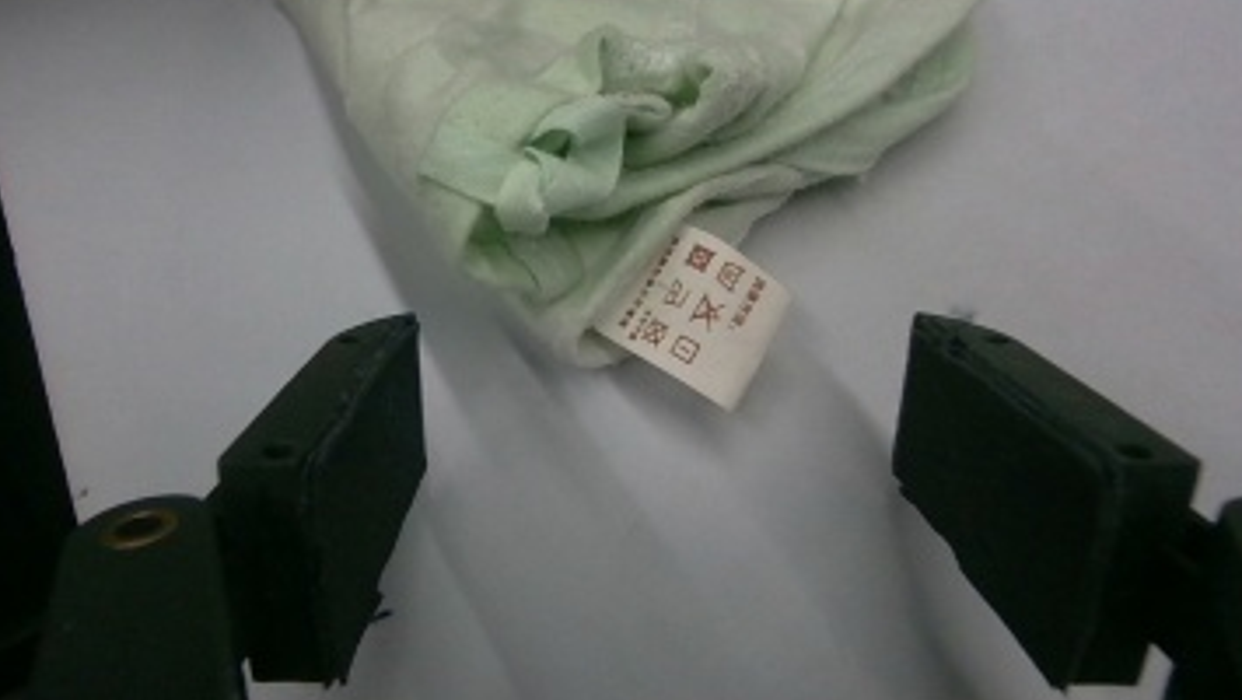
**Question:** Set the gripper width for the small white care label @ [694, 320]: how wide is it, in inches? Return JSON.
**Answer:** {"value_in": 0.9}

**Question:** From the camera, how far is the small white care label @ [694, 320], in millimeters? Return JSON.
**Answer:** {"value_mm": 122}

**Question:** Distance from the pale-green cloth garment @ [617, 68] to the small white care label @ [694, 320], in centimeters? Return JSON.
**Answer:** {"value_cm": 4.2}

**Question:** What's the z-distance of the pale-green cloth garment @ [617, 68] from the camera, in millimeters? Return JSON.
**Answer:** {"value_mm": 121}

